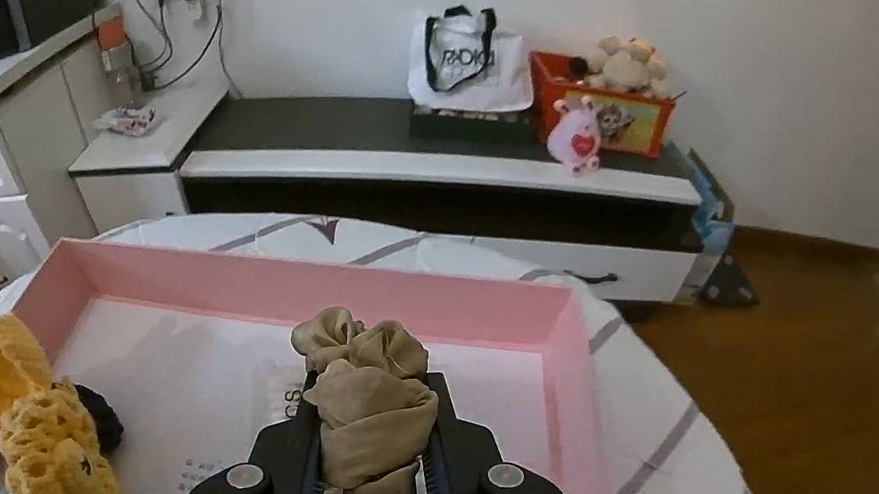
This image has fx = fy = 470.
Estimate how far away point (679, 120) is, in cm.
112.9
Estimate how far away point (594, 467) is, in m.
0.152
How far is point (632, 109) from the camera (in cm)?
93.1
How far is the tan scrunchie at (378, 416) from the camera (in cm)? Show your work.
Real size ≈ 2.6 cm
Edge pixels: (321, 429), (437, 403)
Apparent size = √((437 − 321)² + (429 − 403)²) = 119 px
Depth = focal length × real size ÷ apparent size = 470 × 2.6 ÷ 119 = 10.3 cm
